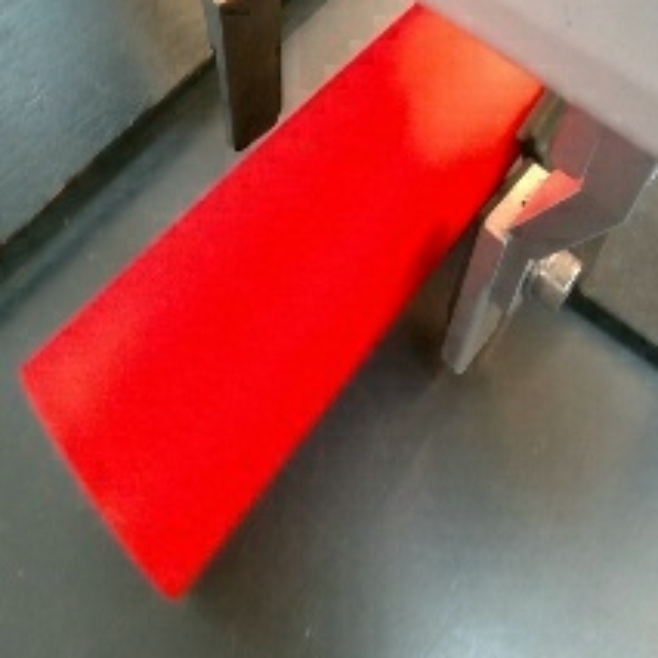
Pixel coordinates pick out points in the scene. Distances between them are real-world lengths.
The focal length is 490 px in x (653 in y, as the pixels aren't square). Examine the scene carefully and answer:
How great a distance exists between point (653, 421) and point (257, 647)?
4.47 inches

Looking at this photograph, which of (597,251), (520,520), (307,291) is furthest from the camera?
(597,251)

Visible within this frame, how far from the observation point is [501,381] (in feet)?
0.46

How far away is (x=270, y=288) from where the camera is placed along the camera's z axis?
9.6cm

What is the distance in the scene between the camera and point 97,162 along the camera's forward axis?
167 millimetres

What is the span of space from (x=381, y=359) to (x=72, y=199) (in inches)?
4.55

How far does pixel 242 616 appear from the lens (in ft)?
0.38

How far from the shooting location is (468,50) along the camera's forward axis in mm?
142

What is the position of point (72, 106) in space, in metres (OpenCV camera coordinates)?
(-0.088, -0.058, 0.162)

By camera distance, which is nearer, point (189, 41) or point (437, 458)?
point (437, 458)

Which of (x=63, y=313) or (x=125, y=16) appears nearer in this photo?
(x=63, y=313)

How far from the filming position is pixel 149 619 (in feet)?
0.37

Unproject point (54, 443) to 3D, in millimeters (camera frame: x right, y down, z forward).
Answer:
(-76, 24, 132)

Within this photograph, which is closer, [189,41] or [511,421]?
[511,421]

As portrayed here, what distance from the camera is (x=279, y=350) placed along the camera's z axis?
3.79 inches

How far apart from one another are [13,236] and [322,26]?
141mm

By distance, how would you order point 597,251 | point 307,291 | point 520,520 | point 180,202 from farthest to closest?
point 180,202 → point 597,251 → point 520,520 → point 307,291

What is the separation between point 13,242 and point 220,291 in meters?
0.10

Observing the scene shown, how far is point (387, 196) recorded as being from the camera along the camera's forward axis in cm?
11.3

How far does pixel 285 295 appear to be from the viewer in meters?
0.10

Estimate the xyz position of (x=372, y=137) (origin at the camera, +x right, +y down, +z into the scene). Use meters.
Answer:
(0.011, -0.036, 0.119)

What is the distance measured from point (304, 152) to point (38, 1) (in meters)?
0.11

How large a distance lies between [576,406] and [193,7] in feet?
0.56
